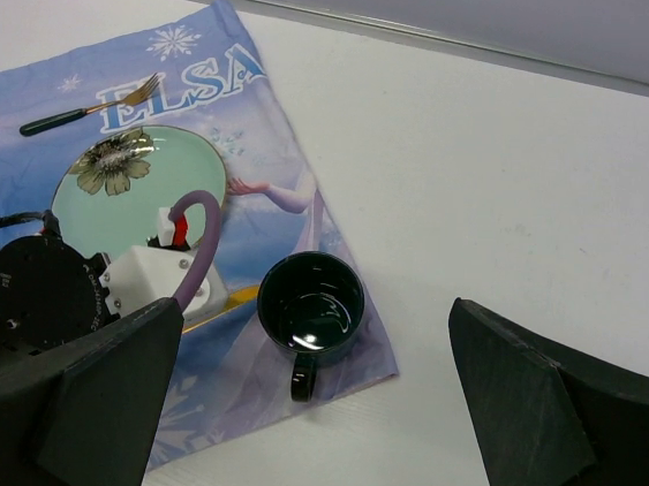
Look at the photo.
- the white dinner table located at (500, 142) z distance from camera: 53.9 centimetres
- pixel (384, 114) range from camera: 56.4 centimetres
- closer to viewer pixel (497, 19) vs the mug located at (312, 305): the mug located at (312, 305)
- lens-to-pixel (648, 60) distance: 56.7 centimetres
